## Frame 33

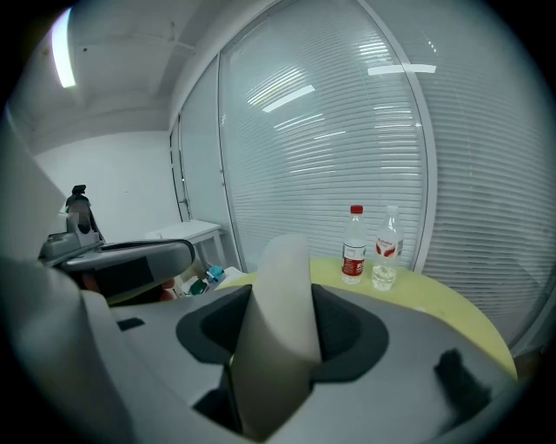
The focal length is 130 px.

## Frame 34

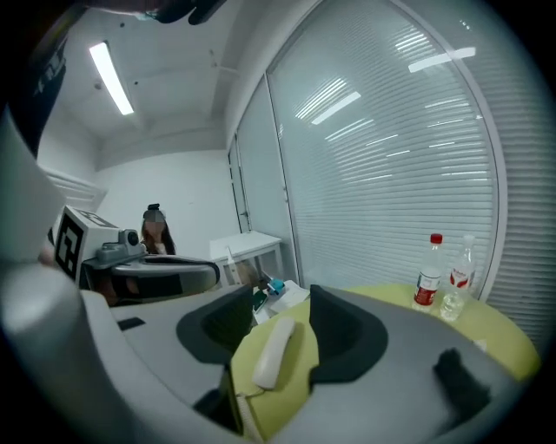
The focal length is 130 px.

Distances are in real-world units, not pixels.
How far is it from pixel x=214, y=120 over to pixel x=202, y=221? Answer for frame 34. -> Approximately 240.9 centimetres
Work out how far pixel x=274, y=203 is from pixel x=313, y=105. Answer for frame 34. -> Approximately 84.2 centimetres
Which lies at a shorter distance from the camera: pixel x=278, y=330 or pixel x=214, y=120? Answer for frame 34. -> Pixel x=278, y=330
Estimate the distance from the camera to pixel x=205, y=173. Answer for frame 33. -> Approximately 109.5 centimetres
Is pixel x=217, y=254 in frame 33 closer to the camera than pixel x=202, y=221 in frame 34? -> Yes
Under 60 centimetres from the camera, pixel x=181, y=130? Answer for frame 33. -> No
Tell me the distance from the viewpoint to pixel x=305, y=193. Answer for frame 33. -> Approximately 57.4 centimetres
